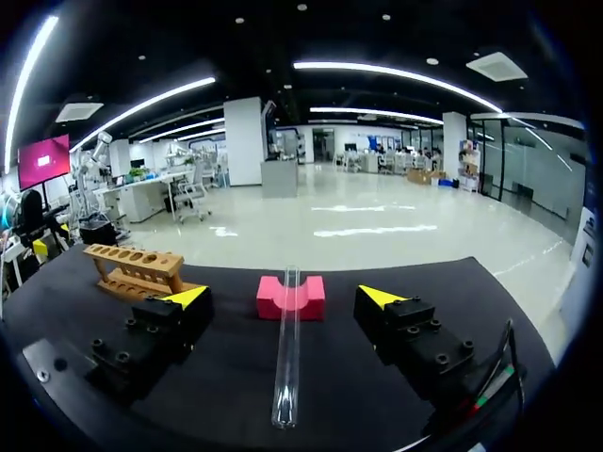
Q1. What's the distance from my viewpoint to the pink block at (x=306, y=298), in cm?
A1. 22.0 cm

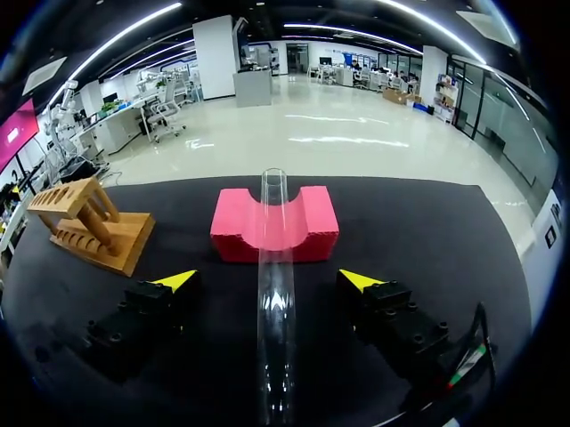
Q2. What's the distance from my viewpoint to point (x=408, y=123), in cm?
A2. 278.6 cm

